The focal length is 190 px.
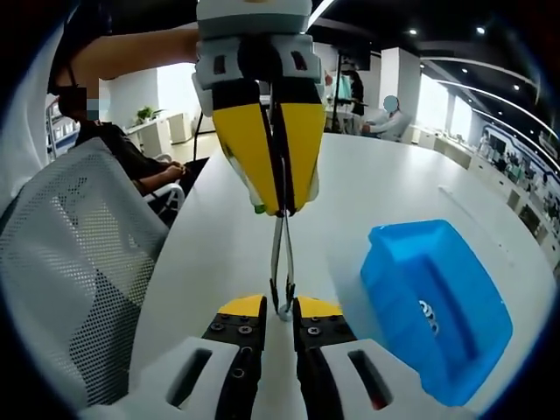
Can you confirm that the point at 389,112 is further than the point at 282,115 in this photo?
Yes

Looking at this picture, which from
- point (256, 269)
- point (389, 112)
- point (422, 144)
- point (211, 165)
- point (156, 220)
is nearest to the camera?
point (256, 269)

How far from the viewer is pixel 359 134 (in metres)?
1.93

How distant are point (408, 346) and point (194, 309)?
170mm

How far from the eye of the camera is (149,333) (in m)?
0.10

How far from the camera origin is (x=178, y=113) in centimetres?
305.1

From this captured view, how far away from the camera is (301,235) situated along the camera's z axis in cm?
21.2

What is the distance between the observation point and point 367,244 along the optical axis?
7.85 inches

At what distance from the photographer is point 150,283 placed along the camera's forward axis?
0.14 m

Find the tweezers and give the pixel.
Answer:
[282, 253]

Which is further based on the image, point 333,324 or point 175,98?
point 175,98

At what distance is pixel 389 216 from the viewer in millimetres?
245

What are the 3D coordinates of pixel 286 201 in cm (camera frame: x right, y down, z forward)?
(0.2, -0.5, 7.1)

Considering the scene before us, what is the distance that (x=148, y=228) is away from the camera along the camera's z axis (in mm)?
184

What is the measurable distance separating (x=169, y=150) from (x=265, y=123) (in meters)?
3.69

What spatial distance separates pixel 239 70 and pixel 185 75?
4.78 metres

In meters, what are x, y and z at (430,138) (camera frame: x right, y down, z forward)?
(2.391, -1.204, 2.055)

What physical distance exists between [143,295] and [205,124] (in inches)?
183.92
